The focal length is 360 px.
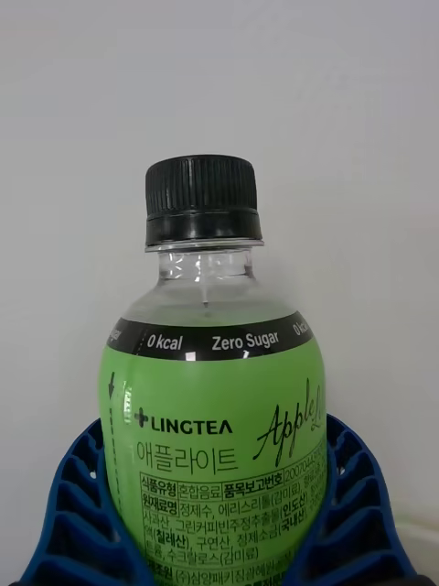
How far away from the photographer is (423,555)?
20.0 centimetres

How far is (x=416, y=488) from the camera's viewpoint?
0.666 ft

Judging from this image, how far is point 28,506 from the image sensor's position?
237 millimetres

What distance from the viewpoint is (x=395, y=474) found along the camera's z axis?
20.0cm

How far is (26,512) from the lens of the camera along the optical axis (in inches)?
9.40

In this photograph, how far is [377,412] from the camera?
7.70 inches
